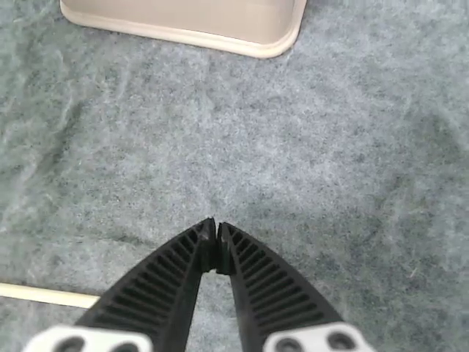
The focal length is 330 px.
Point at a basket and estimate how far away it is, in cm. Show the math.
Location: (190, 22)
Edges: (100, 28), (299, 28)
Size in pixels = 299 - 100 = 199 px
Physical size: about 11.6 cm
Distance = focal length * physical size / size in pixels = 330 * 11.6 / 199 = 19.2 cm
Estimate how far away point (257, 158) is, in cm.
16.7
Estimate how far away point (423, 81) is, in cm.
17.0
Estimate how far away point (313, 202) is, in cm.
15.8
